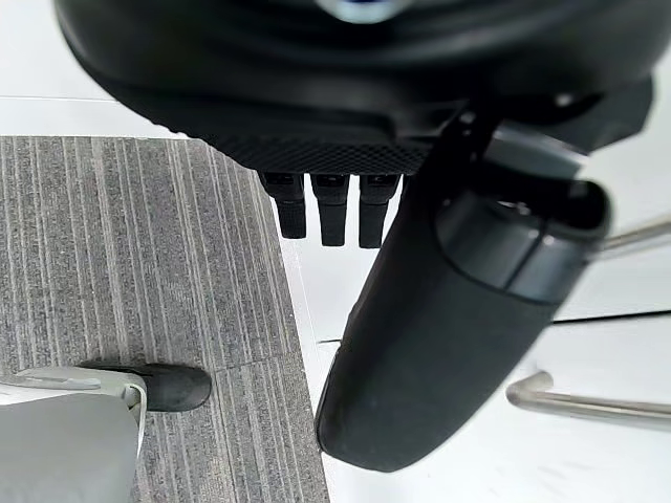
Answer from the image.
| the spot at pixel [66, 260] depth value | 48.1 cm |
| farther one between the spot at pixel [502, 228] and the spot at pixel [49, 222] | The spot at pixel [49, 222] |
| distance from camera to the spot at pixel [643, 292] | 15.2 cm |
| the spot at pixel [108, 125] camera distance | 50.0 cm |
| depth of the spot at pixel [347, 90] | 4.5 cm |
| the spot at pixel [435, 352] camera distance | 5.4 cm |
